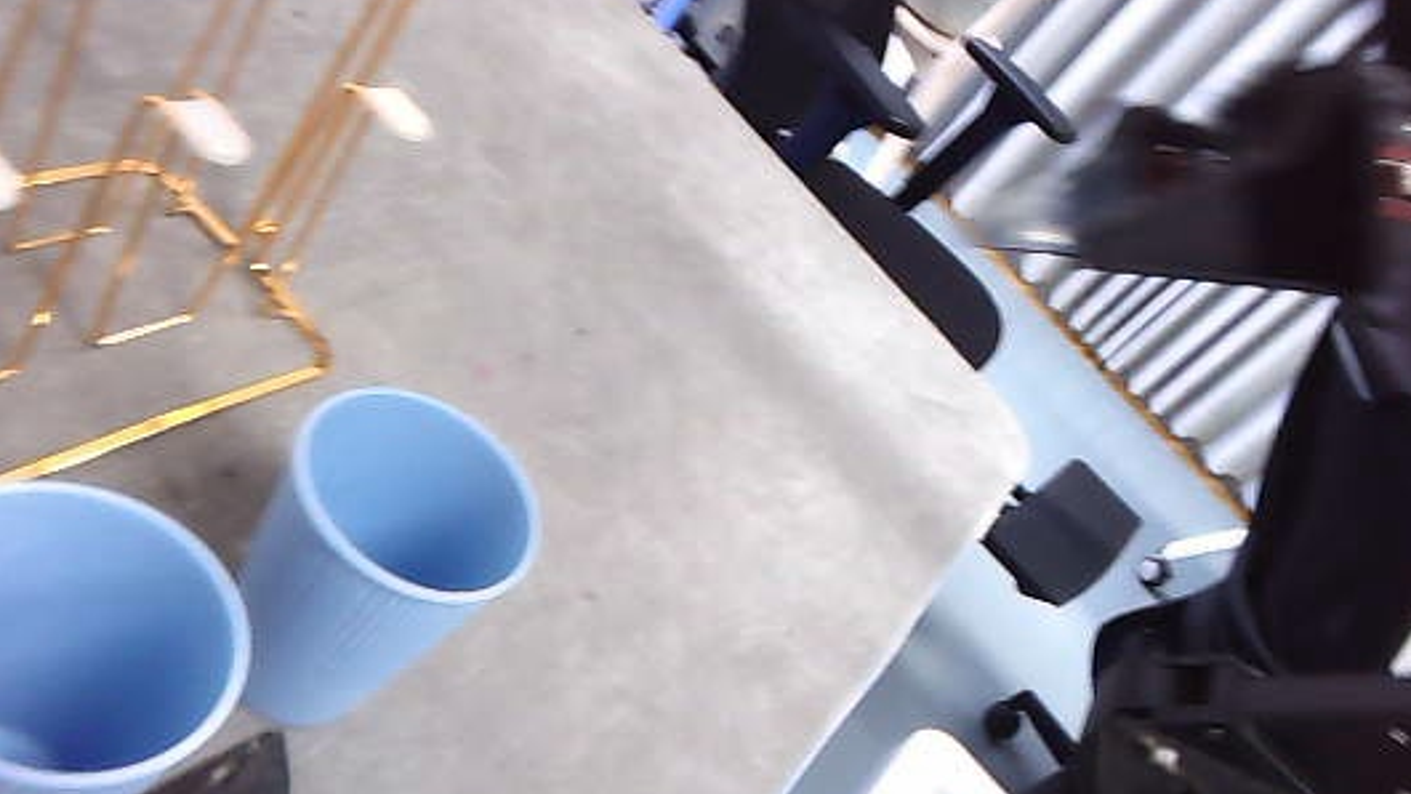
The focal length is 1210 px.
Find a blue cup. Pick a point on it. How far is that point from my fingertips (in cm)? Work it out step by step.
Where the fingertips would meet: at (695, 765), depth ≈ 13.3 cm
Blue cup: at (400, 520), depth ≈ 43.1 cm
Ahead = object depth - fingertip depth = 43.1 - 13.3 = 29.8 cm
Right of the fingertips ≈ -10.5 cm
Down from the fingertips ≈ -2.7 cm
Total distance = √(ahead² + right² + down²) = √(29.8² + (-10.5)² + (-2.7)²) = 31.7 cm
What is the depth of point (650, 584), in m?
0.584
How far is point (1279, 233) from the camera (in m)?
0.361
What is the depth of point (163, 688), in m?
0.335
